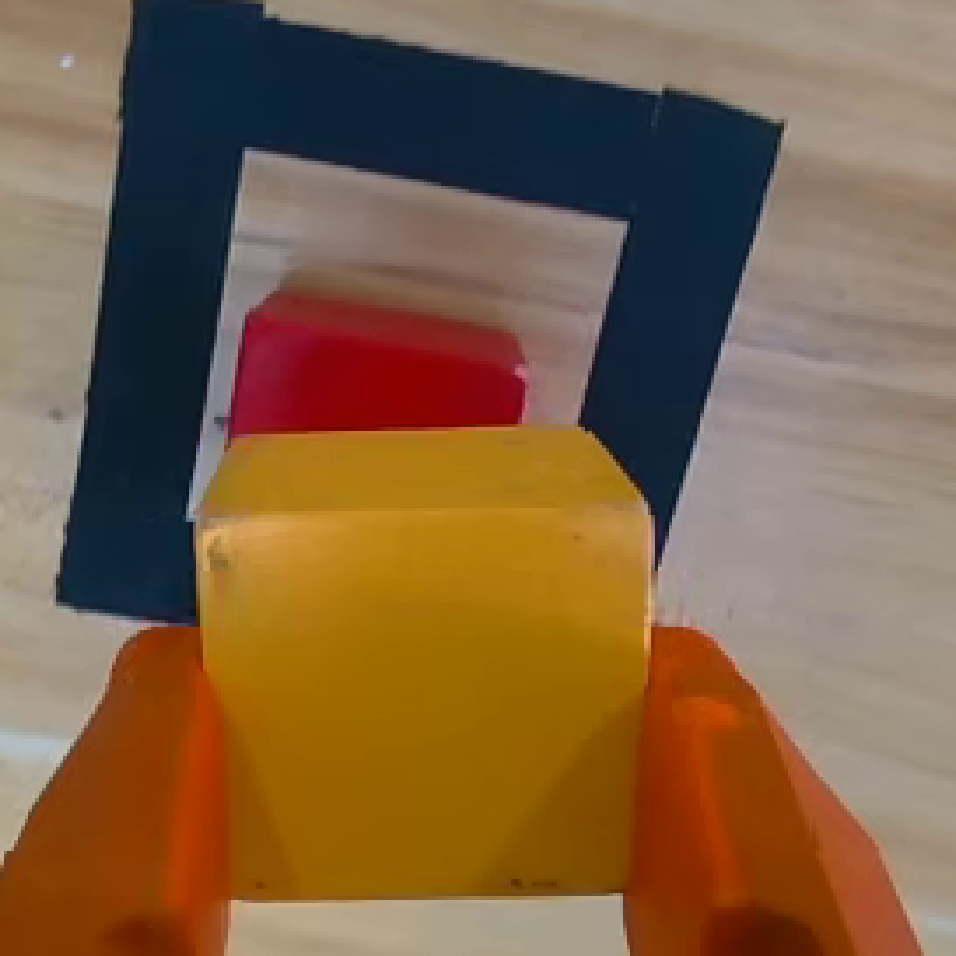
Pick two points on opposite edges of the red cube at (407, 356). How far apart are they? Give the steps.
True size: about 4.2 cm
Edge pixels: (236, 365), (523, 351)
Size in the image = sqrt((523 - 236)^2 + (365 - 351)^2) = 287 px
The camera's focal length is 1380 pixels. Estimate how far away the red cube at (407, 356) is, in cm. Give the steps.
Distance from the camera = focal length * true size / size in the image = 1380 * 4.2 / 287 = 20.2 cm
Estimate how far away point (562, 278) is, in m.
0.222
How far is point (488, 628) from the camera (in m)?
0.125
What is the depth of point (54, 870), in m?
0.106
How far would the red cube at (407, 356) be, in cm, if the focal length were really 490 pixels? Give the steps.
Distance from the camera = focal length * true size / size in the image = 490 * 4.2 / 287 = 7.2 cm
